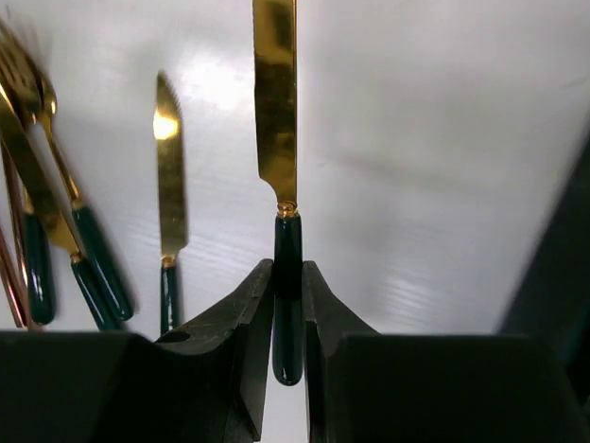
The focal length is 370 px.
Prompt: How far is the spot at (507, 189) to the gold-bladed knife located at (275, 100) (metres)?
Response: Close to 0.156m.

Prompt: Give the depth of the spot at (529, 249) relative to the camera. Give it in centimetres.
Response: 21.8cm from the camera.

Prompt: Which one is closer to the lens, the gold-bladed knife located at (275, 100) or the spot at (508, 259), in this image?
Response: The gold-bladed knife located at (275, 100) is closer to the camera.

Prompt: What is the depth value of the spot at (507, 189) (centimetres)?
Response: 20.9cm or so.

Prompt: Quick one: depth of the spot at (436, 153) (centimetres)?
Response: Around 20.7cm.

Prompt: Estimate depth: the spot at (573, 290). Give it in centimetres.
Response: Roughly 20.7cm.

